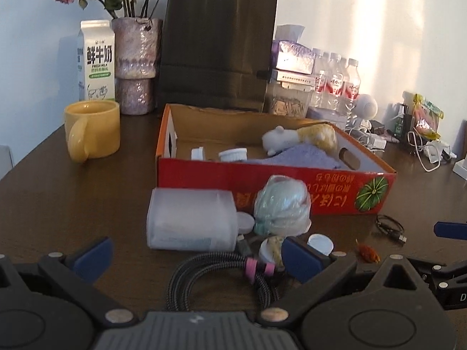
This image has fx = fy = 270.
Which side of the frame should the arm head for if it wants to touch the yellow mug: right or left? Left
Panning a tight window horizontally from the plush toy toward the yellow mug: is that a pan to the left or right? Left
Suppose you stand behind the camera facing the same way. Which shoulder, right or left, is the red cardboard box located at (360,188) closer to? Right
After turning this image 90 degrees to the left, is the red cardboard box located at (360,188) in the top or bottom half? Top
